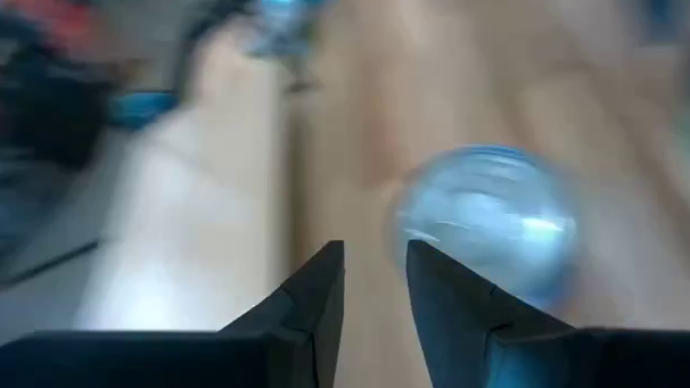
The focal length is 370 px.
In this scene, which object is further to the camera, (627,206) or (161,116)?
(161,116)

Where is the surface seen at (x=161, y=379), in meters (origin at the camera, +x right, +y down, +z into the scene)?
(-0.018, 0.018, 0.036)

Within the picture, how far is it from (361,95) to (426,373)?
0.735 ft

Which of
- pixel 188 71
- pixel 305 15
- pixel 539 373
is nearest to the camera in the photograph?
pixel 539 373

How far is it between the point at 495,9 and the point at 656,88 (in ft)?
0.437

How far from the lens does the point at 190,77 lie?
522 mm

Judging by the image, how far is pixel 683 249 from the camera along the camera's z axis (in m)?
0.162

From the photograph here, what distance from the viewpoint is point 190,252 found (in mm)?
272

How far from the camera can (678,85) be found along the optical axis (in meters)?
0.194

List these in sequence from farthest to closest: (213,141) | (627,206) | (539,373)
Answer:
1. (213,141)
2. (627,206)
3. (539,373)

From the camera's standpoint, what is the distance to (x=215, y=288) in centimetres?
24.1

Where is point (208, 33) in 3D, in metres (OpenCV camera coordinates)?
(-0.205, -0.242, 0.554)

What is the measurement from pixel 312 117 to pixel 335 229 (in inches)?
4.87

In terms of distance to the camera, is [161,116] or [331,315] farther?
[161,116]

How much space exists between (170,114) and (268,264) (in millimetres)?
313

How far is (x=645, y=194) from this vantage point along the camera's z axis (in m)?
0.179

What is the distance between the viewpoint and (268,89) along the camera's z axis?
319 millimetres

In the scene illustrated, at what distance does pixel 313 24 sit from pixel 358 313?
31.2cm

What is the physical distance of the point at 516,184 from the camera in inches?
8.06

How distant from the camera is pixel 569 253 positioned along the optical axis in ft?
0.606

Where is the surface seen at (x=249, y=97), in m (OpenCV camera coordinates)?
(-0.085, -0.086, 0.329)

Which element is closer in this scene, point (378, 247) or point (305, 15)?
point (378, 247)

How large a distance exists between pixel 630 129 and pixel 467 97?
9.9 cm
